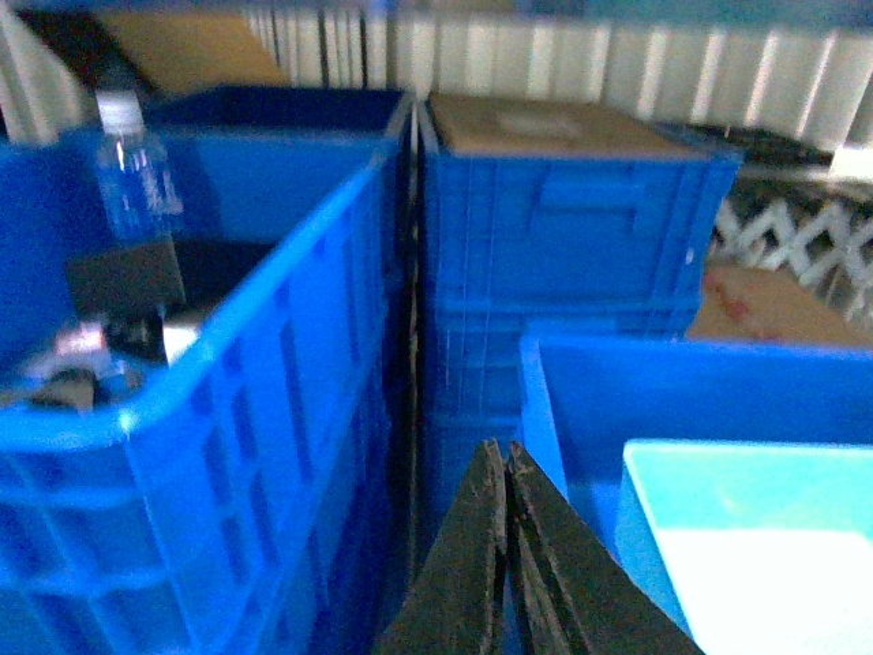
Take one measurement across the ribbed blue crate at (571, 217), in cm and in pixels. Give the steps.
Real size: about 31.9 cm
Endpoints: (425, 202), (710, 233)
Apparent size = sqrt((710 - 425)^2 + (233 - 202)^2) = 287 px
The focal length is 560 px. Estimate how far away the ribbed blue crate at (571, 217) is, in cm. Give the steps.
Distance from the camera = focal length * real size / apparent size = 560 * 31.9 / 287 = 62.2 cm
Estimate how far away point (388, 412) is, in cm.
67.7
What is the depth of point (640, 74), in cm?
158.8
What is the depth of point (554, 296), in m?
0.628
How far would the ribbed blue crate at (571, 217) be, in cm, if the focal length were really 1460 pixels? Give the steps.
Distance from the camera = focal length * real size / apparent size = 1460 * 31.9 / 287 = 162.3 cm
